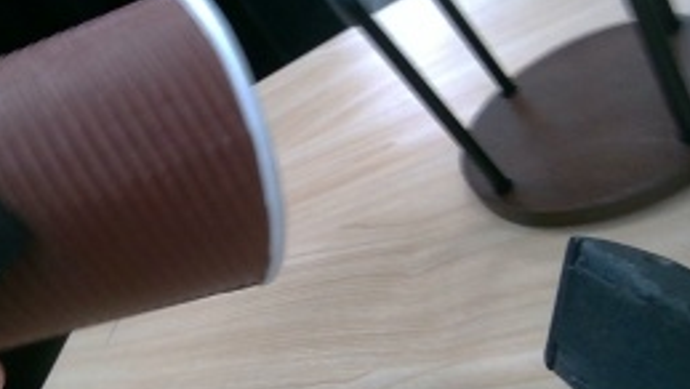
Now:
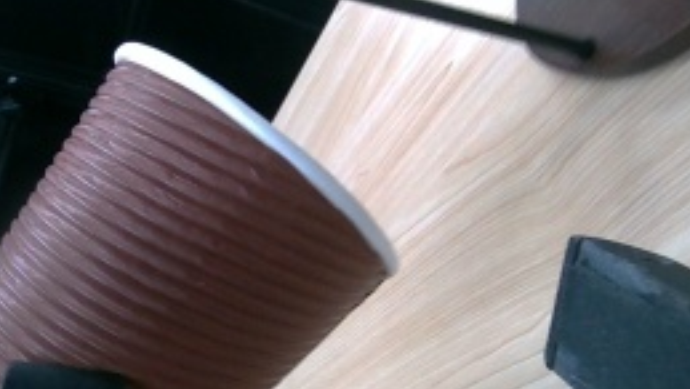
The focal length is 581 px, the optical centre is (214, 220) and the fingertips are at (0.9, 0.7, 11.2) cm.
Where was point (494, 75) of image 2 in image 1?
[423, 170]
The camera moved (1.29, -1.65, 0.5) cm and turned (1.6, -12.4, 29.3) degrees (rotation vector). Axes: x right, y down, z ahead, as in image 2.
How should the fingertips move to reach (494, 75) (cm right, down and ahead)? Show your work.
Match in image 1: (423, 170)
Lens distortion: small
Without the rotation = (423, 170) rotated by (-1.6, 12.4, -29.3) degrees = (517, 43)
Disparity in y = 43 - 75 = -32 px
Pixels from centre = 43 - 220 = -177 px
Depth = (focal length * move down - pixels from centre * move ahead) / disparity = (581 * (-1.65) - (-177) * 0.5) / (-32) = (-958.65 - (-88.5)) / (-32) = -870.15 / (-32) = 27.2 cm
Right of the camera = (x - centre x) * depth / focal length = (494 - 214) * 27.2 / 581 = 13.1 cm
Down from the camera = (y - centre y) * depth / focal length = (75 - 220) * 27.2 / 581 = -6.8 cm
Offset = (right, down, depth) - fingertips = (13.1, -6.8, 27.2) - (0.9, 0.7, 11.2) = (12.2, -7.5, 16.0) cm
Between the fingers? no
